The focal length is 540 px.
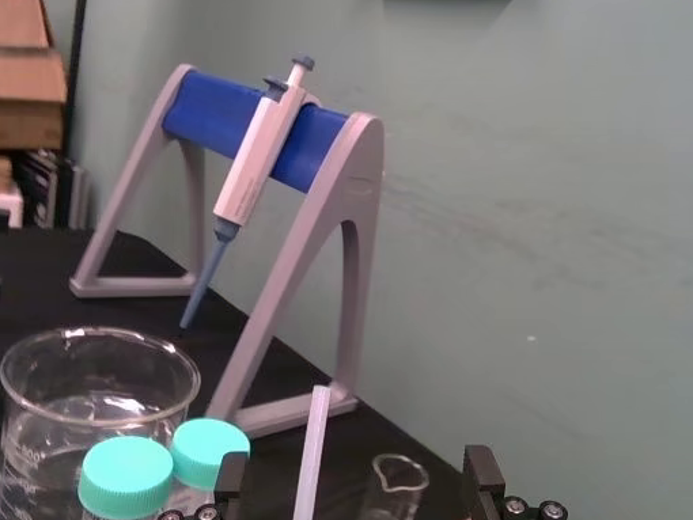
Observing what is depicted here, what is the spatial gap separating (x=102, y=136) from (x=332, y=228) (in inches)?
57.72

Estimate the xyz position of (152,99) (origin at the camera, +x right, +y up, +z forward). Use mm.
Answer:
(-508, 421, 1394)

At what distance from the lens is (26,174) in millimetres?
1707

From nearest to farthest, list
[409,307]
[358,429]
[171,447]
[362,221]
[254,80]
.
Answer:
[171,447] < [362,221] < [358,429] < [409,307] < [254,80]

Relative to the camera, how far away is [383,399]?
0.866 meters

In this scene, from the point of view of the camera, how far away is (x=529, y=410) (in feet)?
2.293

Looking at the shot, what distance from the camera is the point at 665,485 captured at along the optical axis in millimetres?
594

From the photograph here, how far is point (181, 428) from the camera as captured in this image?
0.756 feet

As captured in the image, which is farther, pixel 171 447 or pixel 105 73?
pixel 105 73

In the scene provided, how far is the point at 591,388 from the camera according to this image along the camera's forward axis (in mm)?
647

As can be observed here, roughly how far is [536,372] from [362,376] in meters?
0.303

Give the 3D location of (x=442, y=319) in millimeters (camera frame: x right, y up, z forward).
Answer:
(140, -88, 787)

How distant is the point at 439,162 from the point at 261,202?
0.412m

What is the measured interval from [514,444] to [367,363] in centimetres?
26.9

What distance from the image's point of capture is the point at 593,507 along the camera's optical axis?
0.644 metres

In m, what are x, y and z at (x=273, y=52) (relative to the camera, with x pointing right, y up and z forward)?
(-0.142, 0.405, 1.048)

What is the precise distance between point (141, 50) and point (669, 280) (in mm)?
1362

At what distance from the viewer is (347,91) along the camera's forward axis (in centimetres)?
91.4

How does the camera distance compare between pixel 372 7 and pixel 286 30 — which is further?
pixel 286 30

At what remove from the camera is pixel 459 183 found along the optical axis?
768 millimetres

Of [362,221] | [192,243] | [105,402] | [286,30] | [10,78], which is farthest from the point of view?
[10,78]

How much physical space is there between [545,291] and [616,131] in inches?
8.07

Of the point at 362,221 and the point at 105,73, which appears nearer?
the point at 362,221
